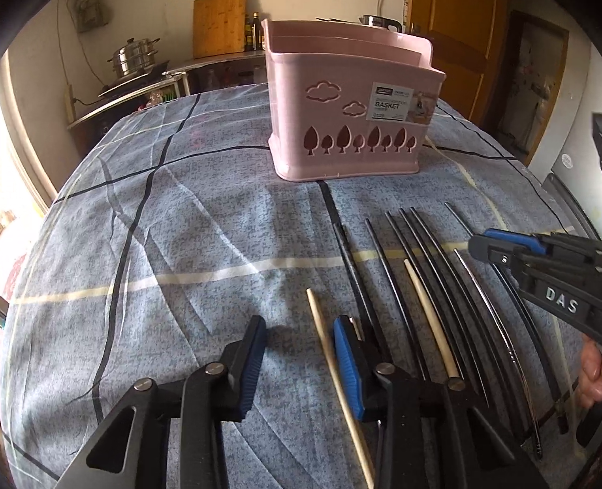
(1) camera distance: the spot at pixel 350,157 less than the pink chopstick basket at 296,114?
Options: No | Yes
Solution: No
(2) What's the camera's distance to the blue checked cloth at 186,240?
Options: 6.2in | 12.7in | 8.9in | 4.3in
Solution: 6.2in
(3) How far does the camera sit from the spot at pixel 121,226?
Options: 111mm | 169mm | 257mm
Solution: 169mm
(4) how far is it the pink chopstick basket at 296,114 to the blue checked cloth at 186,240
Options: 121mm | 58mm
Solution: 121mm
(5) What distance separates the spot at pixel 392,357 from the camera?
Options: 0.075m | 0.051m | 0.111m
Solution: 0.111m
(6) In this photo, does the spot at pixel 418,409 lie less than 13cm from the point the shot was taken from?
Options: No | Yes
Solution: Yes
